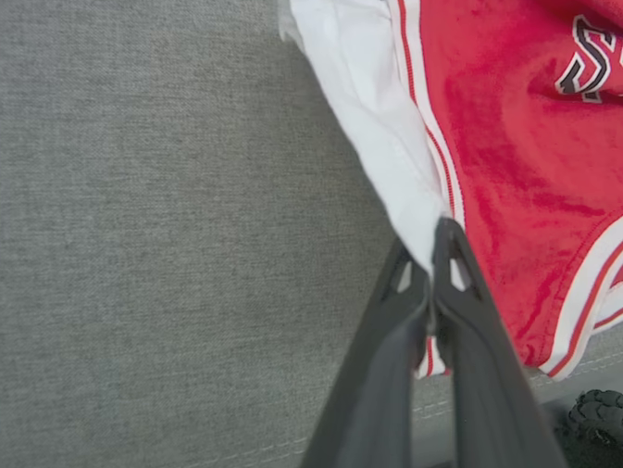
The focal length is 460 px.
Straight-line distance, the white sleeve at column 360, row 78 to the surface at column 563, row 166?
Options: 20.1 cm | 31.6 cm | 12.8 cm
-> 12.8 cm
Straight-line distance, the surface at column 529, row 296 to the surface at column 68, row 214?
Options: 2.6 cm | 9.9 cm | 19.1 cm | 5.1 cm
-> 19.1 cm
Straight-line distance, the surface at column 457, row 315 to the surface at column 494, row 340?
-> 0.8 cm.
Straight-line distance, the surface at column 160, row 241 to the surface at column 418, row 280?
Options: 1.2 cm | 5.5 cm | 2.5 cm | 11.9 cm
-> 11.9 cm
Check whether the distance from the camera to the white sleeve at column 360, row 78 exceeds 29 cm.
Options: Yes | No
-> No
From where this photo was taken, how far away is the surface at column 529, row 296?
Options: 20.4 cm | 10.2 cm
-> 20.4 cm
